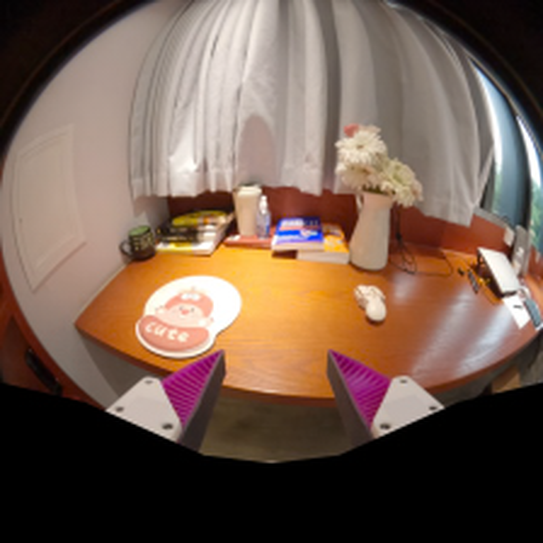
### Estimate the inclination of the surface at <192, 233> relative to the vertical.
35 degrees

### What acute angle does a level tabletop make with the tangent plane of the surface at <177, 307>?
2 degrees

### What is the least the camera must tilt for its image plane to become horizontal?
56 degrees

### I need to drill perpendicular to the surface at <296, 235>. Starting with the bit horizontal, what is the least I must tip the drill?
84 degrees

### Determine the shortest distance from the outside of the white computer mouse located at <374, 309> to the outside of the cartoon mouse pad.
10 in

